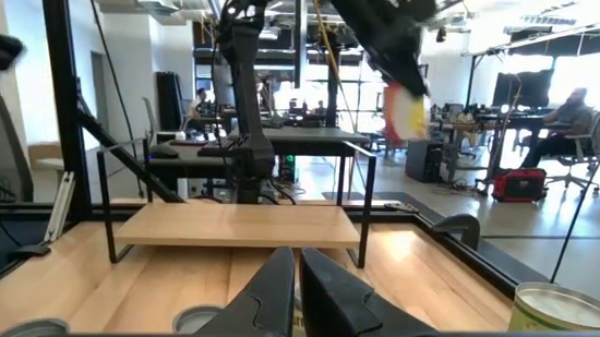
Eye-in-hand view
fingertips—the can at [553, 309] distance, in centimeters?
Answer:
29.8 cm
